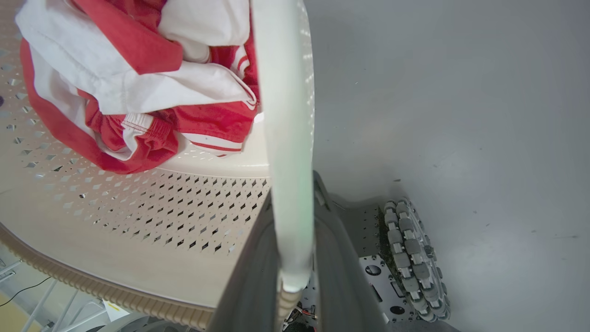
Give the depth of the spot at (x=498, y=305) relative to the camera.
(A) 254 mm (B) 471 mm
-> B
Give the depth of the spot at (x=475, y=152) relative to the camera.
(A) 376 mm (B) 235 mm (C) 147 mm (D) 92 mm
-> A
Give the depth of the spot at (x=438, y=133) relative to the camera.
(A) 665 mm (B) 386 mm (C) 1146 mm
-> B
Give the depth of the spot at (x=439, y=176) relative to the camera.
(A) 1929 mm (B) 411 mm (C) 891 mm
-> B
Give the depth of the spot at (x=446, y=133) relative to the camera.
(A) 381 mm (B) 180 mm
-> A
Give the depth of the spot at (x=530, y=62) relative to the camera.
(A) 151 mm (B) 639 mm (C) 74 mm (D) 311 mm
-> D
